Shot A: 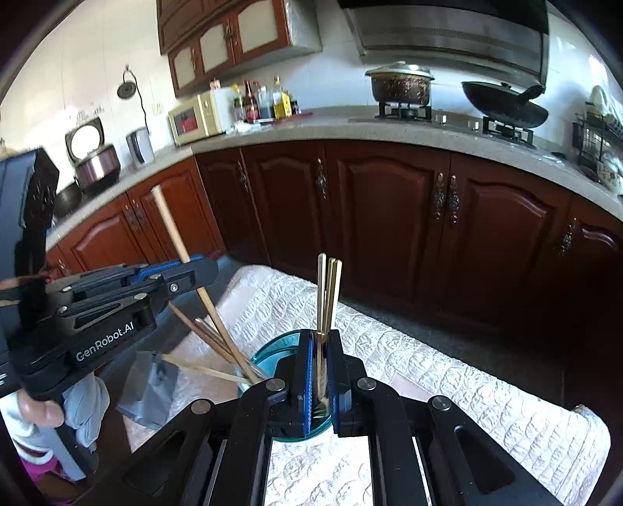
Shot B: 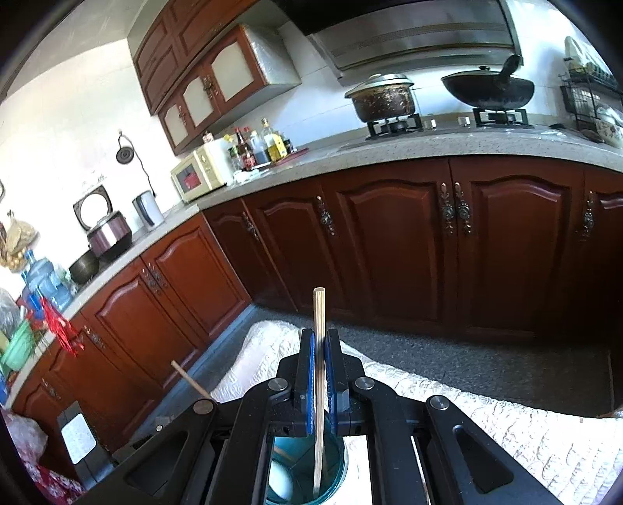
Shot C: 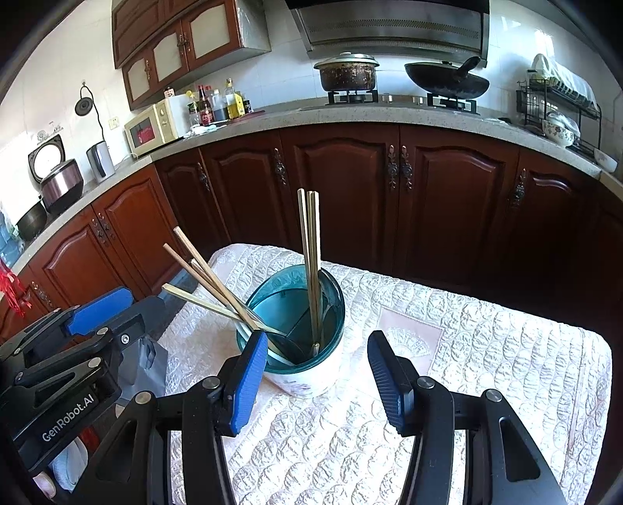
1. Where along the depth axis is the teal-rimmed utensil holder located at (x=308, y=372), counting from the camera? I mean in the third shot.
Approximately 21.5 cm
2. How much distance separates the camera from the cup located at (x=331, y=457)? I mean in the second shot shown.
Approximately 18.7 cm
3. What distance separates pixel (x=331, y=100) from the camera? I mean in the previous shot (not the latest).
Approximately 96.5 cm
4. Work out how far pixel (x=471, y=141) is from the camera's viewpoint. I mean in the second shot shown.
Approximately 38.9 cm
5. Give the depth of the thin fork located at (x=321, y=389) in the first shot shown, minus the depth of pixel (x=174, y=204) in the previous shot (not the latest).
-136.1 cm
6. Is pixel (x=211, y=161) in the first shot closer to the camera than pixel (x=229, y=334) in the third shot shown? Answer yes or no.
No
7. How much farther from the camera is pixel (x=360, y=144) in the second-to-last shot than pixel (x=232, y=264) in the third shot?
17.0 cm
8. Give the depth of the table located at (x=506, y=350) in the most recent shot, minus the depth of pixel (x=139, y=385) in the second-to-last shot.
-67.9 cm
